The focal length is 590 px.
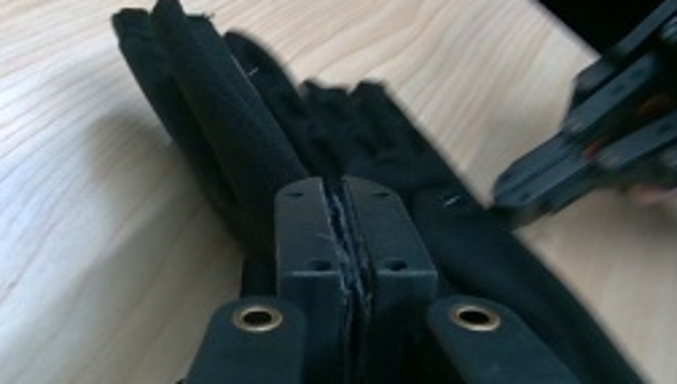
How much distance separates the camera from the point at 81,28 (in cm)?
21.6

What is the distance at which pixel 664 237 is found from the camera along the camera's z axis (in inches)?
13.48

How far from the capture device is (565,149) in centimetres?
25.7

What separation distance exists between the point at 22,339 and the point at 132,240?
0.04 meters

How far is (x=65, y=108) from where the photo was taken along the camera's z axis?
19.1cm

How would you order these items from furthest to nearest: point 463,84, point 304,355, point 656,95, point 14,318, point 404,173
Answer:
point 463,84
point 656,95
point 404,173
point 14,318
point 304,355

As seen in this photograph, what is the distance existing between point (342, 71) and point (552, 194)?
10.9cm

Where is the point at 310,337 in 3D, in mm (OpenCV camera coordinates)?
(-4, 21, 85)

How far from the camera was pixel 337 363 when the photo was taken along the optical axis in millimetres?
86

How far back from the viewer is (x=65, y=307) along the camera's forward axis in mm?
152

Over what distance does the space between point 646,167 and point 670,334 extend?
0.319ft

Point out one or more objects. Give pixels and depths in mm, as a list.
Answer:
- dark fabric [221,119]: 161 mm

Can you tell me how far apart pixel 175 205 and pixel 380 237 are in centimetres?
11.3

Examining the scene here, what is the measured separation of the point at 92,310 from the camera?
0.15 m

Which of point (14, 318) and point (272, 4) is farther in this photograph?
point (272, 4)

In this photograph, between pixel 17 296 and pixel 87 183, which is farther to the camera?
pixel 87 183

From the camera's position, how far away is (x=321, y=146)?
0.713ft

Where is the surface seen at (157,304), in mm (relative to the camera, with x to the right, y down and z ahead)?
(-53, 33, 166)
